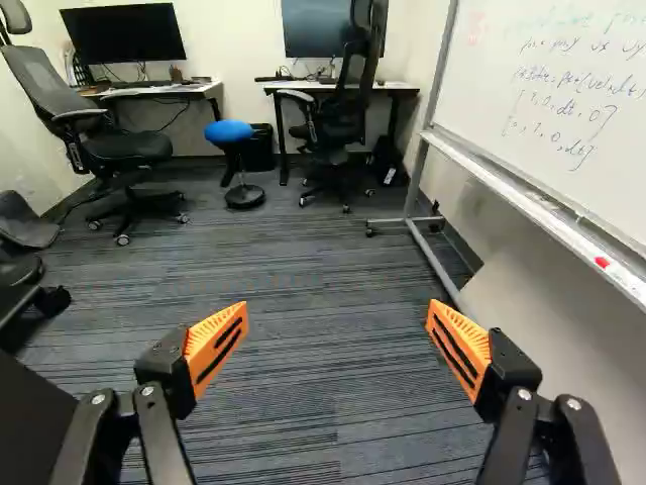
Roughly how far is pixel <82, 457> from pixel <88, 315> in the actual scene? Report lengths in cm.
157.3 centimeters
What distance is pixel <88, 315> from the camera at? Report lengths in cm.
116.3 centimeters
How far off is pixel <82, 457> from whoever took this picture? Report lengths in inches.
3.1 inches
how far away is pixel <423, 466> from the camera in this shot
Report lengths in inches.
30.0 inches
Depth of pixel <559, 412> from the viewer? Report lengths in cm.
9.7 centimeters
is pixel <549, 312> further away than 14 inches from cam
yes
